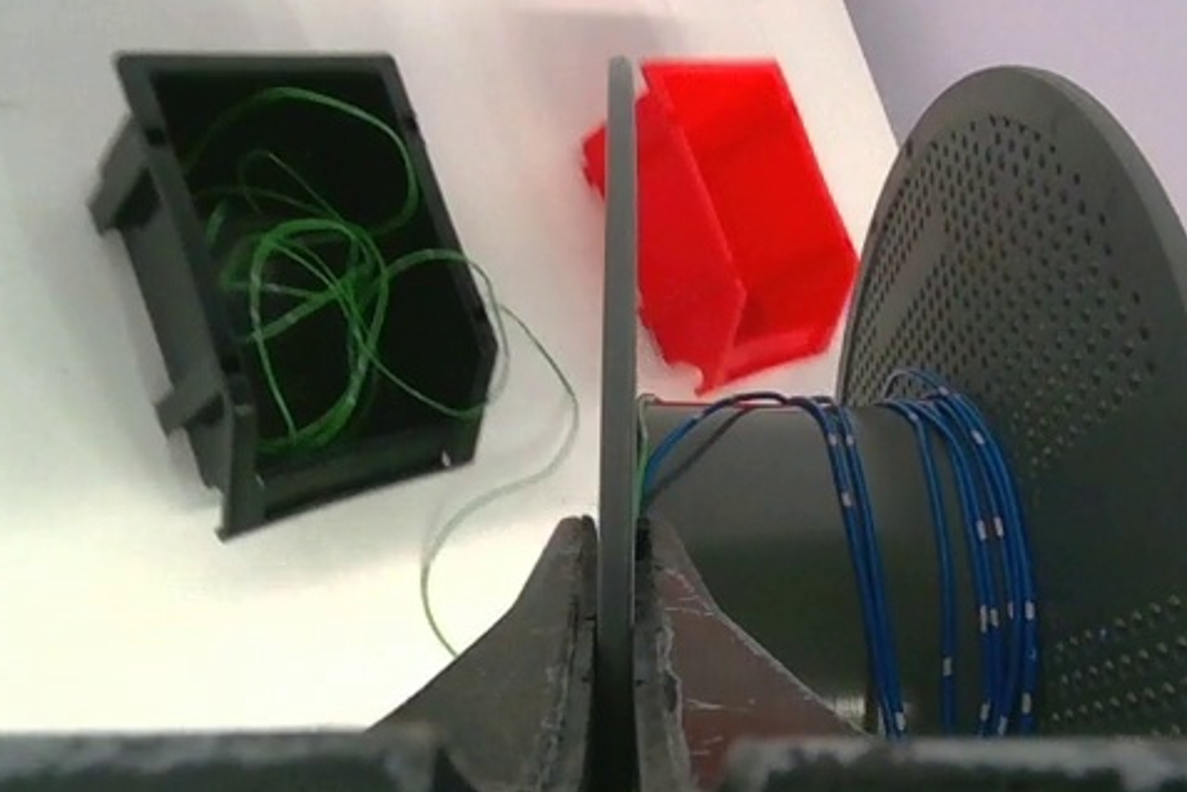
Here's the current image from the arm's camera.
[request] Need to know how long the black bin is before moving on.
[reply] Looks like 182 millimetres.
[request] Depth of the black bin from the viewer?
[reply] Approximately 488 millimetres.
[request] Edge to edge, how wide is the black bin?
[reply] 127 millimetres
